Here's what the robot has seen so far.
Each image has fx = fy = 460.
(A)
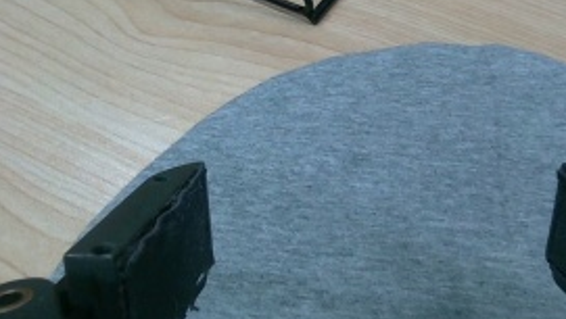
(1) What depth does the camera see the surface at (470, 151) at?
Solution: From where the picture was taken, the surface at (470, 151) is about 146 mm away.
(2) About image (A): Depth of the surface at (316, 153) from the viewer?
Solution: The distance from the camera to the surface at (316, 153) is 153 mm.
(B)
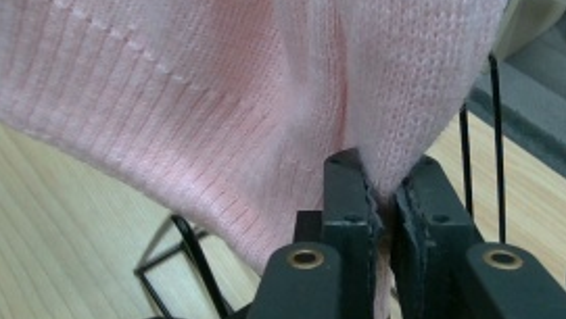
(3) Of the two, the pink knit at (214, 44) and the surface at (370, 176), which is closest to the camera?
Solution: From the camera's viewpoint, the closer of the pink knit at (214, 44) and the surface at (370, 176) is the surface at (370, 176).
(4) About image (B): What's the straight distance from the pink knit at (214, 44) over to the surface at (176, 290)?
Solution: The Euclidean distance from the pink knit at (214, 44) to the surface at (176, 290) measures 211 mm.
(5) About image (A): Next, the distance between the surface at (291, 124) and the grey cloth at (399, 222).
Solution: The straight-line distance between the surface at (291, 124) and the grey cloth at (399, 222) is 51 mm.
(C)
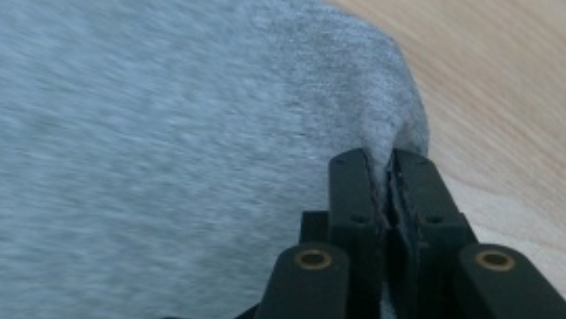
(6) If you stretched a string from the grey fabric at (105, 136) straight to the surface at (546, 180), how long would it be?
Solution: The real-world distance between the grey fabric at (105, 136) and the surface at (546, 180) is approximately 123 mm.
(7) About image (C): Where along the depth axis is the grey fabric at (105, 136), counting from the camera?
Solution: Looking through the camera, the grey fabric at (105, 136) is about 131 mm away.
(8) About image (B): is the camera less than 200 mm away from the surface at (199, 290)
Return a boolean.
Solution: false
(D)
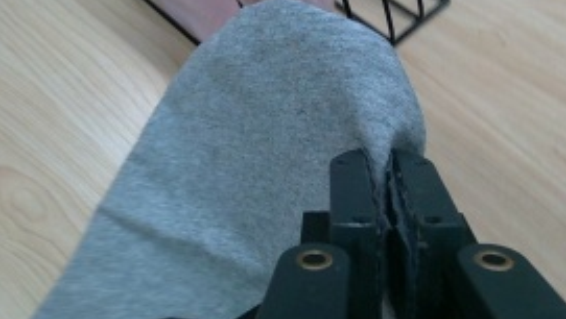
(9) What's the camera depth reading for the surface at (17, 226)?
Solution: The estimated depth of the surface at (17, 226) from the camera is 255 mm.
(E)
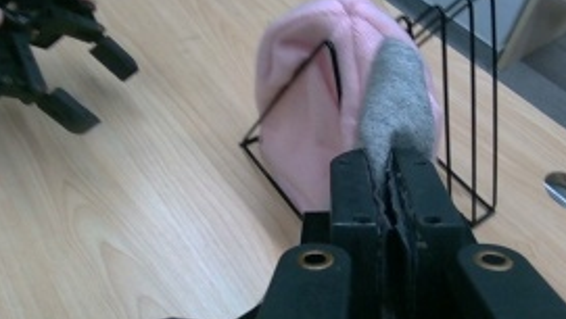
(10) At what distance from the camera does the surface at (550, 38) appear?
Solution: From the viewpoint of this photo, the surface at (550, 38) is 1661 mm away.
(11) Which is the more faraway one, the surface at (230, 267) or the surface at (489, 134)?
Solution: Measured from the camera, the farther of the surface at (230, 267) and the surface at (489, 134) is the surface at (489, 134).
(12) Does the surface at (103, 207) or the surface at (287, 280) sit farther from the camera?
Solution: Out of the surface at (103, 207) and the surface at (287, 280), the one further from the camera is the surface at (103, 207).
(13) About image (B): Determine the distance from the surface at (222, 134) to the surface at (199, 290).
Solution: The segment joining the surface at (222, 134) and the surface at (199, 290) has a length of 177 mm.
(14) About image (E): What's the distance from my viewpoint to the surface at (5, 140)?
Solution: The camera is separated from the surface at (5, 140) by 429 mm.
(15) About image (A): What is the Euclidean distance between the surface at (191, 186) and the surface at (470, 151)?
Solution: The distance from the surface at (191, 186) to the surface at (470, 151) is 99 mm.
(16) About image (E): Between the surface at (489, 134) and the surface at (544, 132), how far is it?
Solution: Going straight from the surface at (544, 132) to the surface at (489, 134) covers 71 mm.
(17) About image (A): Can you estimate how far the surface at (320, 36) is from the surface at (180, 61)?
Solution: The vector from the surface at (180, 61) to the surface at (320, 36) has a length of 57 mm.
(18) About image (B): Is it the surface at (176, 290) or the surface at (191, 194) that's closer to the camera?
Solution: Of the two, the surface at (176, 290) and the surface at (191, 194), the one nearest the camera is the surface at (191, 194).
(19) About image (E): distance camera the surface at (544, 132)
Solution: From where the picture was taken, the surface at (544, 132) is about 484 mm away.
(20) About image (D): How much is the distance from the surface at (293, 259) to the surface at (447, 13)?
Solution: The surface at (293, 259) and the surface at (447, 13) sit about 299 mm from each other.
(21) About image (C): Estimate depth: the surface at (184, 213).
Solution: The camera depth at the surface at (184, 213) is 113 mm.
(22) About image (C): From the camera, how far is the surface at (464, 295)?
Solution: Looking through the camera, the surface at (464, 295) is about 63 mm away.
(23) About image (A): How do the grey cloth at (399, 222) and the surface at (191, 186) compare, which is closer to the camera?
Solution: The nearer to the camera, of the grey cloth at (399, 222) and the surface at (191, 186), is the surface at (191, 186).
